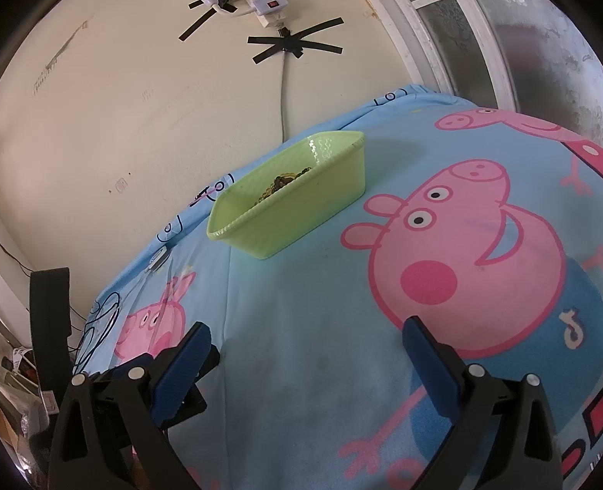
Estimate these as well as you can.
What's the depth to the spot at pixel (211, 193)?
About 47.8 centimetres from the camera.
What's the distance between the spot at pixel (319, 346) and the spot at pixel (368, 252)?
approx 7.5 centimetres
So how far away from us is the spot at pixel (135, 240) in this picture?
Around 51.3 centimetres.
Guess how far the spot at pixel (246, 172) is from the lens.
47.2 centimetres, roughly.
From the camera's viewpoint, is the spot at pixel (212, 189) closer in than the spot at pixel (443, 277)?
no
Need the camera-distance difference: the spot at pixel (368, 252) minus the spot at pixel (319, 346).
3.6 centimetres behind.
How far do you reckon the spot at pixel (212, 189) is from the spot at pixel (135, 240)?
I get 26.8 centimetres.
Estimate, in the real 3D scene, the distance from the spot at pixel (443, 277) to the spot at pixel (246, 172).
Roughly 43.8 centimetres in a straight line.
